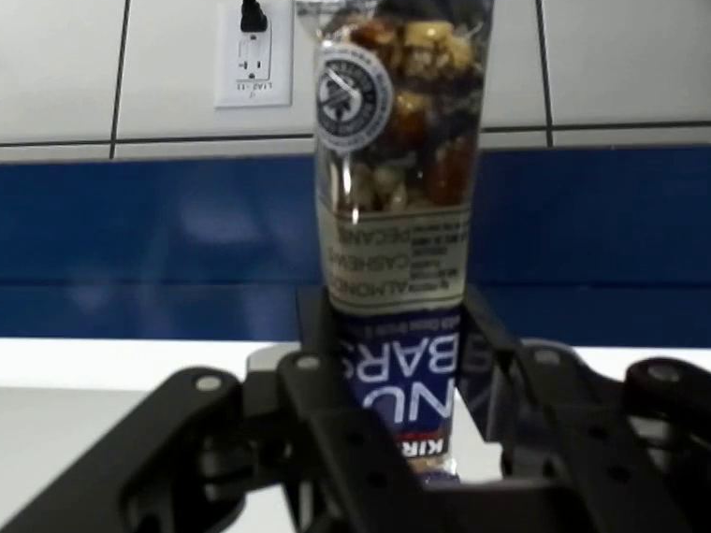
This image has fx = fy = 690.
Prompt: Give the depth of the snack bar near <399, 169> relative to the camera. Give it in metres.
Response: About 0.134 metres

Prompt: Depth of the spot at <88, 426> from the viewer? Give it in metres.
Response: About 0.536 metres

Prompt: Please determine how far apart the snack bar near <399, 169> and the spot at <656, 200> are. Give it in metres.
Response: About 0.151 metres

Prompt: camera to the spot at <333, 25> distance pls
Give it in metres.
Response: About 0.123 metres

